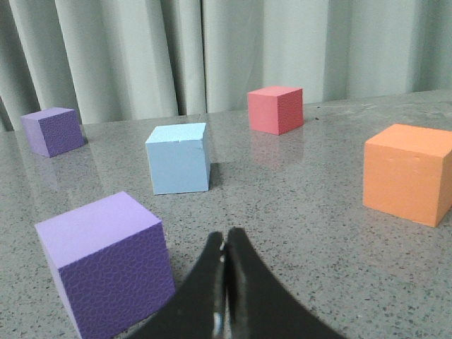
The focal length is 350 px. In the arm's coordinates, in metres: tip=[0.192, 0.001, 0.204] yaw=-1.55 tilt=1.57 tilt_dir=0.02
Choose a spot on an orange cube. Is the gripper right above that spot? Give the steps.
Orange cube: pixel (407, 173)
Where the gripper would land: below the image
Gap right in the image ≈ 0.135 m
Gap up in the image ≈ 0.160 m
Image right, in the arm's axes = (cos(yaw), sin(yaw)) = (cos(-1.55), sin(-1.55)) = (0.021, -1.000)
Image up, in the arm's axes = (-sin(yaw), cos(yaw)) = (1.000, 0.021)
Move = gap right × image right + gap up × image up = 0.135 × (0.021, -1.000) + 0.160 × (1.000, 0.021) = (0.163, -0.132) m
Goal = tip + move = (0.192, 0.001) + (0.163, -0.132) = (0.355, -0.131) m
Distance to move = √(0.163² + (-0.132)²) = 0.210 m
Lined up (within 0.02 m)? 0.210 ≥ 0.02, so no
